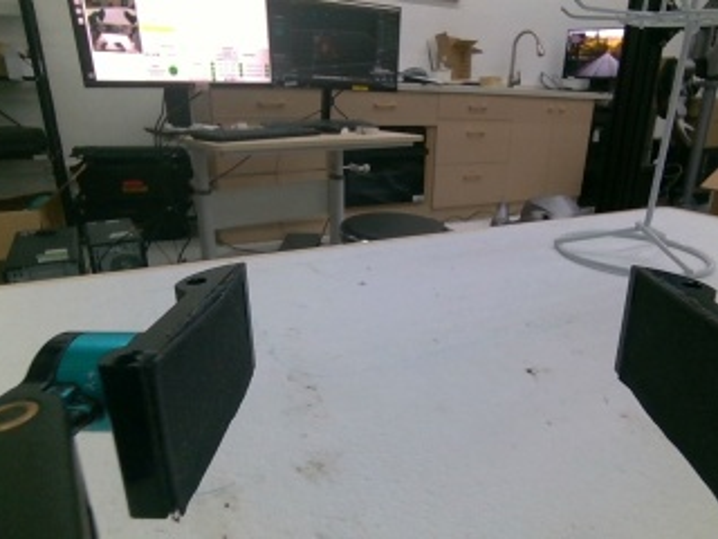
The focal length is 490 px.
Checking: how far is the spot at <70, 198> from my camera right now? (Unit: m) About 2.26 meters.
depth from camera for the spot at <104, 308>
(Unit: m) About 0.33 meters.
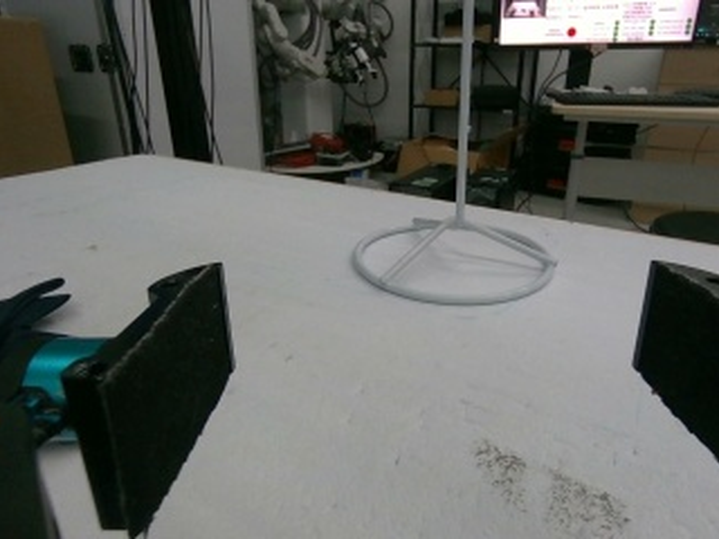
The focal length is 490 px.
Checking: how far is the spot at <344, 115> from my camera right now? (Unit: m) About 3.44 meters.
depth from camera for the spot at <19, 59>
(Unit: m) About 1.72 meters.
